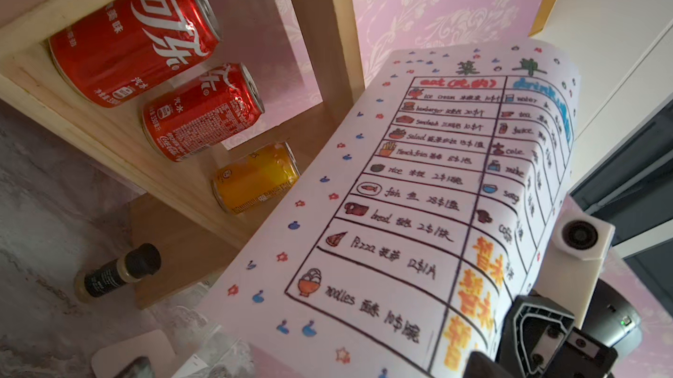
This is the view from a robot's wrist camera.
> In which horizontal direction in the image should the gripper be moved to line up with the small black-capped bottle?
left
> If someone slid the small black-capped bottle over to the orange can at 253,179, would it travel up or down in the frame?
up
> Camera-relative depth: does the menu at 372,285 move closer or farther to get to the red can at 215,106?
farther
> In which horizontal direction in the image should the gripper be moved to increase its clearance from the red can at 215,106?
right
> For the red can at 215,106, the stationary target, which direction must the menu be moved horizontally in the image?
left
